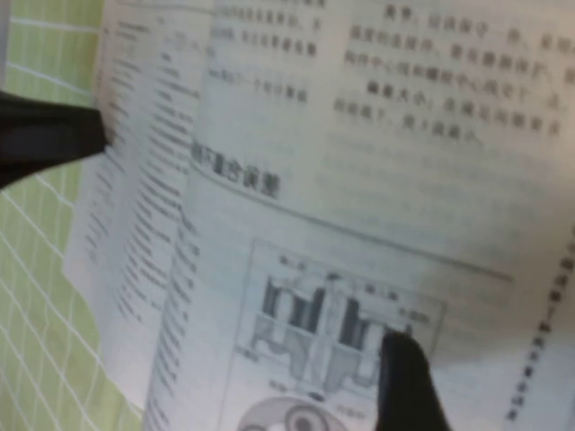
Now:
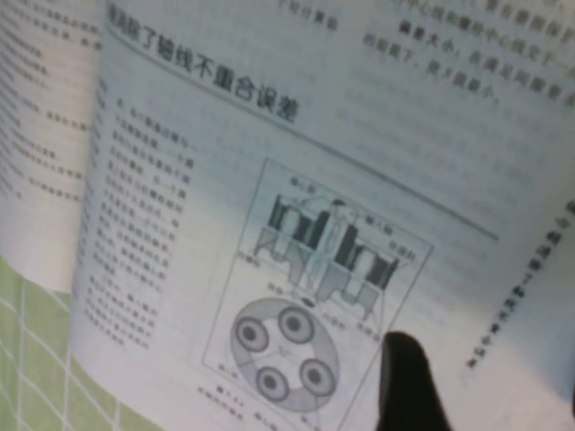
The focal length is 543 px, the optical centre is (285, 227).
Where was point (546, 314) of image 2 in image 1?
out of view
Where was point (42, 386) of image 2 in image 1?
out of view
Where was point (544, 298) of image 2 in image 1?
out of view
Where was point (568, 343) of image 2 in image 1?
out of view
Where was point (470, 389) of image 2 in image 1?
out of view
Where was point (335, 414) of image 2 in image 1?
out of view
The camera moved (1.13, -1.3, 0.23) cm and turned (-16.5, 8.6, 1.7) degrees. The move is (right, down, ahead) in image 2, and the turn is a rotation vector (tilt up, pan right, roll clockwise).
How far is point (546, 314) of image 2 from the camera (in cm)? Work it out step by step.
Same point in image 1: out of view, so can't triangulate
Depth ≈ 12.8 cm
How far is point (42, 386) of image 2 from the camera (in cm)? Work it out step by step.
Same point in image 1: out of view, so can't triangulate
Depth ≈ 34.0 cm
